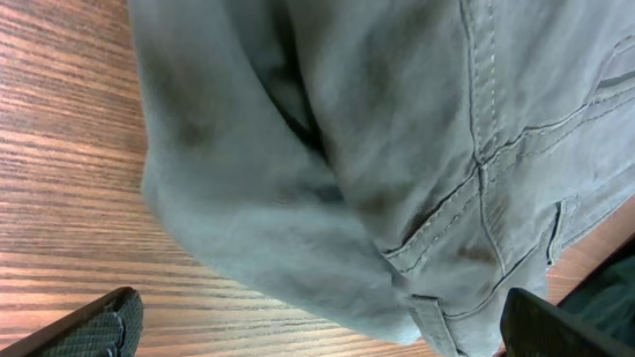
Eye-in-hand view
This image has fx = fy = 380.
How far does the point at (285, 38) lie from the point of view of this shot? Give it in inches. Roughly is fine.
about 4 inches
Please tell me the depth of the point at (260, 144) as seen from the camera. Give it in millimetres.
about 110 millimetres
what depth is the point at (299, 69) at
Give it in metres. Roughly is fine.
about 0.10 metres
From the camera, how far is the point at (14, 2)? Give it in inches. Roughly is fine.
about 3 inches
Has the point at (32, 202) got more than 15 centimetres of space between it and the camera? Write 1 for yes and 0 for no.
0
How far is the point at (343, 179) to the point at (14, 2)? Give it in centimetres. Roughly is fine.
about 9 centimetres
